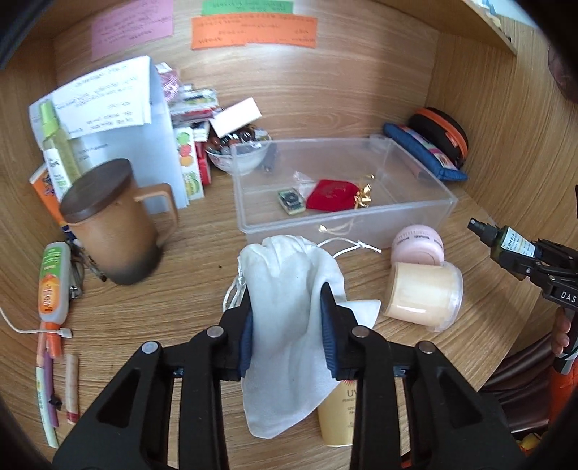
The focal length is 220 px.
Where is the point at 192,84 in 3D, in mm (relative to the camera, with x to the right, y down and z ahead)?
(-158, -245, 276)

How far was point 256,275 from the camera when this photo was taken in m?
0.115

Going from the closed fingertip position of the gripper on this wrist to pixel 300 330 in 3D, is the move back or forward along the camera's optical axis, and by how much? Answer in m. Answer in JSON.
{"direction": "back", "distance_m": 0.027}

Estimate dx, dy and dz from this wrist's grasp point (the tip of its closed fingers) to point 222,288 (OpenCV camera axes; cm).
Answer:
(-6.7, 2.0, 8.2)

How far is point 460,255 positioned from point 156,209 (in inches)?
17.83

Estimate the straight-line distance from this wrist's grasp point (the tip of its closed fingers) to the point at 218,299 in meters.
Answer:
0.105

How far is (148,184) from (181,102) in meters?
0.118

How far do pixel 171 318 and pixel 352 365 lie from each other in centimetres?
18.6

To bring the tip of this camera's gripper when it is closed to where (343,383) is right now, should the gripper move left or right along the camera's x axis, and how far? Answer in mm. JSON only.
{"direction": "right", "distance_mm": 40}

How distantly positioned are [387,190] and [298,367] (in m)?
0.326

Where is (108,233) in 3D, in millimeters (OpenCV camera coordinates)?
(-160, -1, 149)

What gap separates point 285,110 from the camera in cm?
36.7

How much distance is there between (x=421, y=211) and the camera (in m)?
0.212

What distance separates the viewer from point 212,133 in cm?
29.6

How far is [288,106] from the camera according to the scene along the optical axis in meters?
0.362

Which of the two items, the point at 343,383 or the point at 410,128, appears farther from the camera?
the point at 410,128

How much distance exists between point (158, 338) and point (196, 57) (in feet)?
1.270

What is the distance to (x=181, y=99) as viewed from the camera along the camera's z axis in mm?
230

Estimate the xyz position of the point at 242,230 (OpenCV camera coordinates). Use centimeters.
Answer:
(-3.5, -0.3, 16.9)

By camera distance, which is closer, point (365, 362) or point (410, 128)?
point (365, 362)

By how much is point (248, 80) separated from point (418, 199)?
33.3cm

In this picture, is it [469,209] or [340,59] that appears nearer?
[340,59]

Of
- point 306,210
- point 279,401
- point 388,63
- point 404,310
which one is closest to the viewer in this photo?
point 279,401

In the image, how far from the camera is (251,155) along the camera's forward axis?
29.3 centimetres

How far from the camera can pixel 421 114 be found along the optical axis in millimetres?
381

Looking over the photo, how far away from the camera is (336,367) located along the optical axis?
65 mm

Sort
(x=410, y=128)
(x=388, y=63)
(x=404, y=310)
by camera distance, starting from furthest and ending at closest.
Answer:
(x=410, y=128) > (x=388, y=63) > (x=404, y=310)
